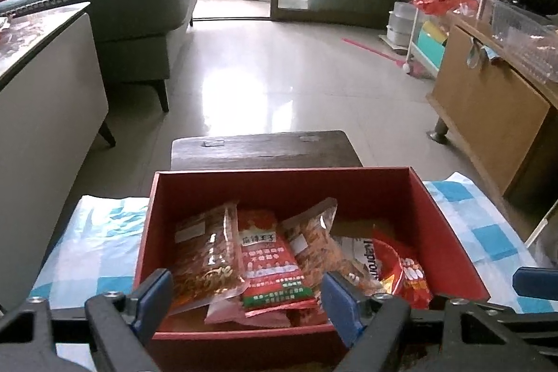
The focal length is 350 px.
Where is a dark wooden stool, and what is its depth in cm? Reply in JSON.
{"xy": [267, 149], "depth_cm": 50.4}
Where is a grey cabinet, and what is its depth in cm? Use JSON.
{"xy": [22, 132], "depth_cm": 45.1}
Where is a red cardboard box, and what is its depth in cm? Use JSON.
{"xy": [447, 227], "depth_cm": 29.0}
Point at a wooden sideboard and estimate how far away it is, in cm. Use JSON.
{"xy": [494, 123], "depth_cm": 60.2}
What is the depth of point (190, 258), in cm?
31.6
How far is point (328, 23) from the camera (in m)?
1.66
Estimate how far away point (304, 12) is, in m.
1.65
